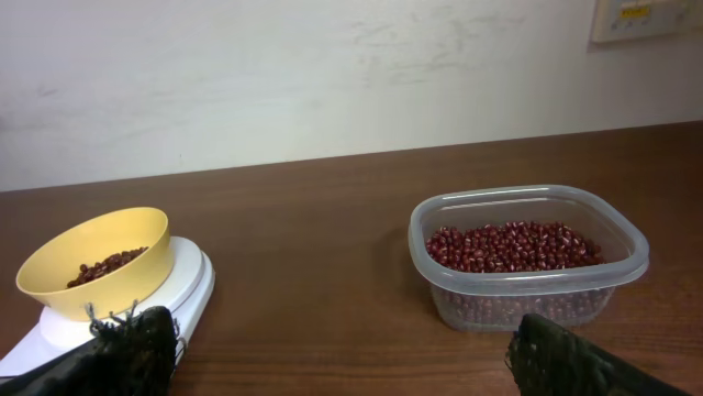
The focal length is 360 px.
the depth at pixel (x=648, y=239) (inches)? 14 in
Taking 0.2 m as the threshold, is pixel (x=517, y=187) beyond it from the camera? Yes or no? yes
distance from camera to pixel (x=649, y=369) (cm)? 24 cm
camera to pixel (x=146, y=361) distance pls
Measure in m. 0.08 m
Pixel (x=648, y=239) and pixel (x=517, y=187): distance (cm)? 16 cm
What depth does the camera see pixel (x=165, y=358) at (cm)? 9 cm
